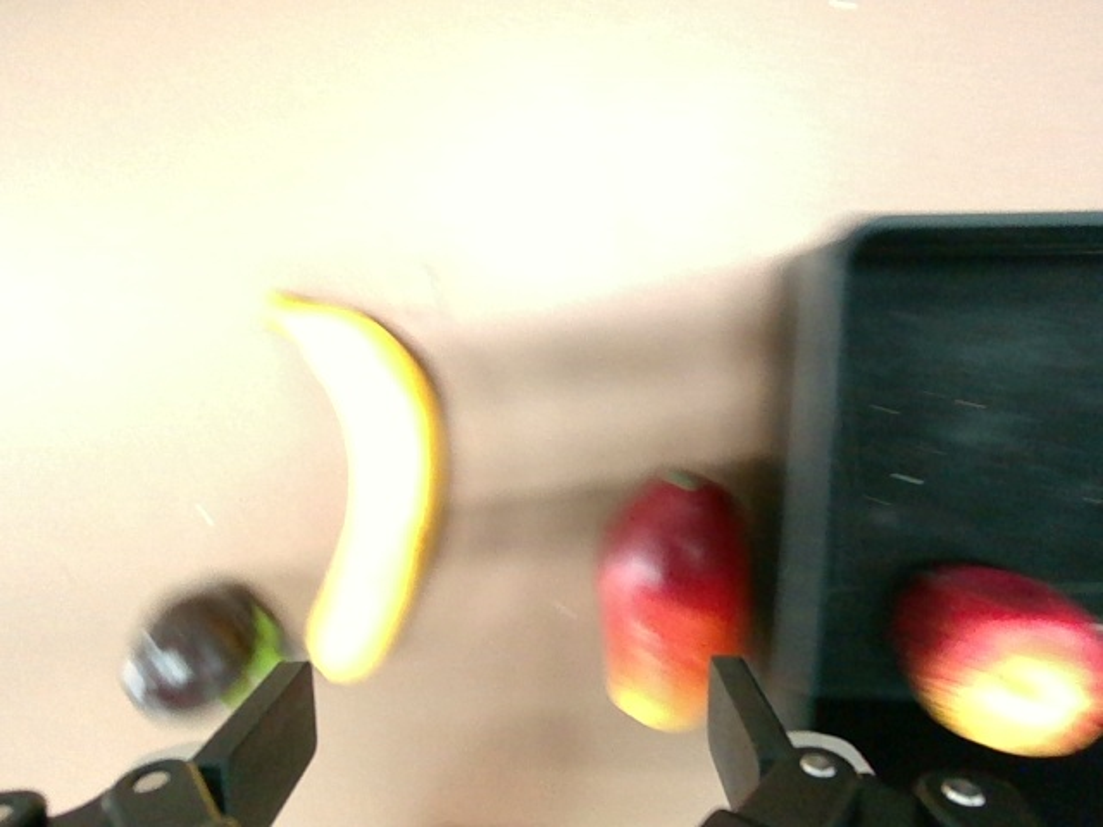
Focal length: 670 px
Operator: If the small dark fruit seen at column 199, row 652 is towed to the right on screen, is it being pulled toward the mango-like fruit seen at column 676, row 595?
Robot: yes
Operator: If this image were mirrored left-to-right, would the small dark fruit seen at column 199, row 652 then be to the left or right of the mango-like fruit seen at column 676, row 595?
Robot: right
